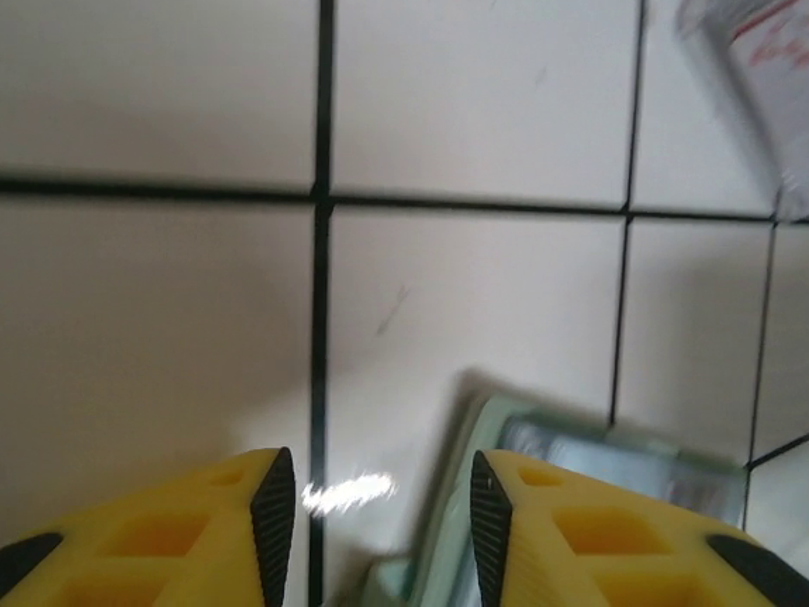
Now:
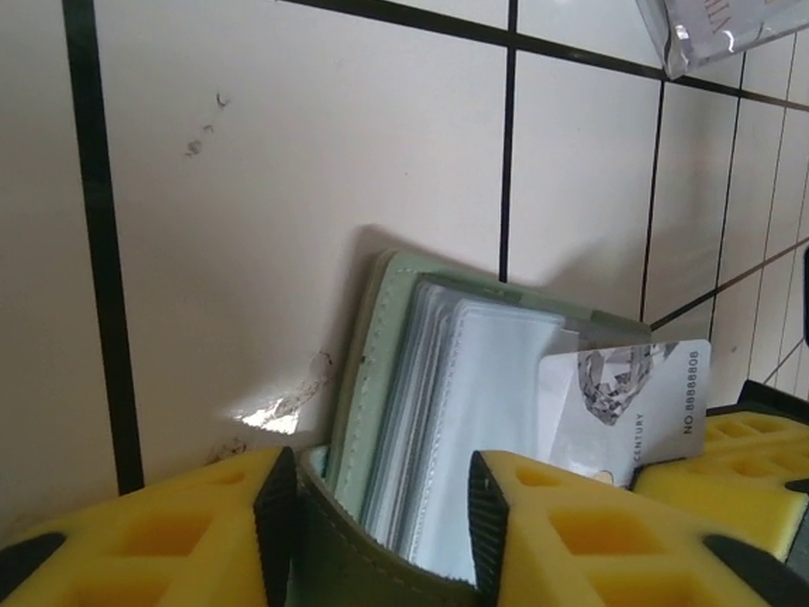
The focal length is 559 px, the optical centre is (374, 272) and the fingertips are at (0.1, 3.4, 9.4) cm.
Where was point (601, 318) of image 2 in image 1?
[687, 457]
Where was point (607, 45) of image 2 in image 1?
[717, 202]
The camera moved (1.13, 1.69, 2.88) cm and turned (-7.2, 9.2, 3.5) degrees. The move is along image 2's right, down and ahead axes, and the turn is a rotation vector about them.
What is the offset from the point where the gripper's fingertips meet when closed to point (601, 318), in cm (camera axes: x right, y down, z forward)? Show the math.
Same point in image 1: (687, 457)
Lens distortion: small
Without the rotation = (687, 457) rotated by (7.2, -9.2, -3.5) degrees = (578, 357)
Parallax in y = 357 − 318 = 39 px
Pixels from centre = 357 − 272 = 85 px
Depth = (focal length × move down − pixels from centre × move ahead) / parallax = (559 × 1.69 − 85 × 2.88) / 39 = (944.71 − 244.8) / 39 = 699.91 / 39 = 17.9 cm
Right of the camera = (x − centre x) × depth / focal length = (601 − 374) × 17.9 / 559 = 7.3 cm
Down from the camera = (y − centre y) × depth / focal length = (318 − 272) × 17.9 / 559 = 1.5 cm
Offset = (right, down, depth) − fingertips = (7.3, 1.5, 17.9) − (0.1, 3.4, 9.4) = (7.2, -1.9, 8.5) cm
If I closed now, would that point be between the fingertips? no
